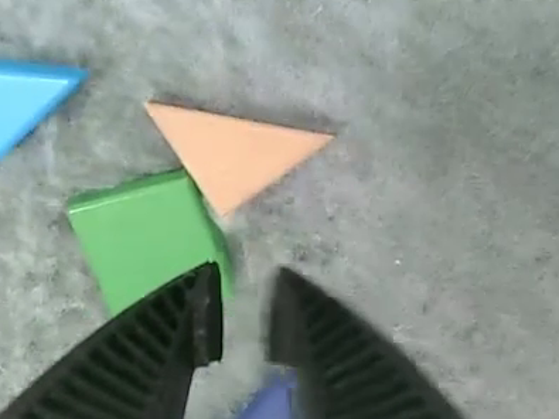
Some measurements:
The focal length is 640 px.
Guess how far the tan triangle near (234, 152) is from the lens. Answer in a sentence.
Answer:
From where the picture was taken, the tan triangle near (234, 152) is about 15.9 cm away.
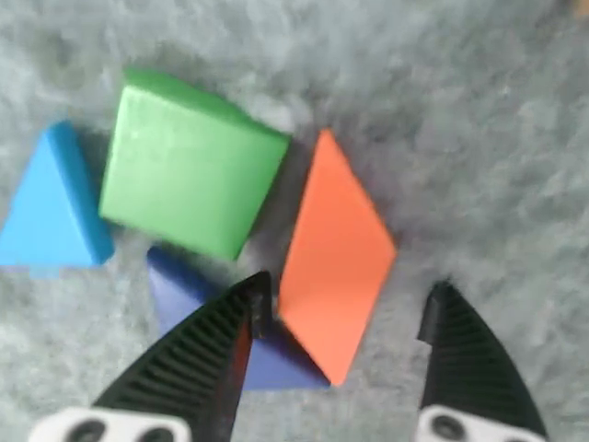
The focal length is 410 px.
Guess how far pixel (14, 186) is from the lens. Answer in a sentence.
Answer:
From where the picture was taken, pixel (14, 186) is about 10.7 cm away.
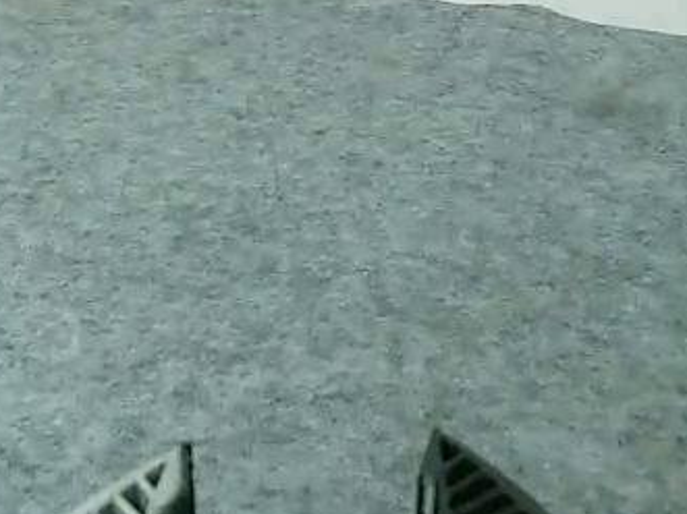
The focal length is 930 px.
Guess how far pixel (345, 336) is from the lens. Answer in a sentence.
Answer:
From where the picture was taken, pixel (345, 336) is about 28.3 cm away.
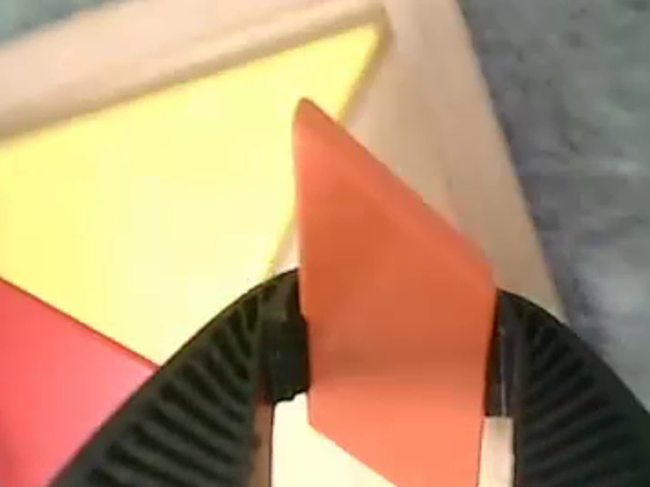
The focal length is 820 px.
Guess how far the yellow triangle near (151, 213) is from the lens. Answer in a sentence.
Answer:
From where the picture was taken, the yellow triangle near (151, 213) is about 14.6 cm away.
